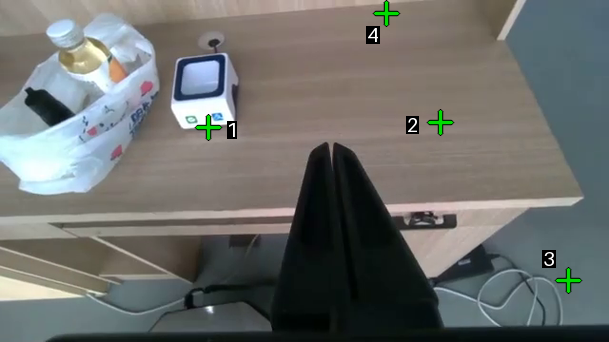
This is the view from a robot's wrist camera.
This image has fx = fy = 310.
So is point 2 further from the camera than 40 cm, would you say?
yes
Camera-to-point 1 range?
approx. 54.1 cm
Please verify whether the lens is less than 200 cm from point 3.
yes
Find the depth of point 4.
approx. 66.3 cm
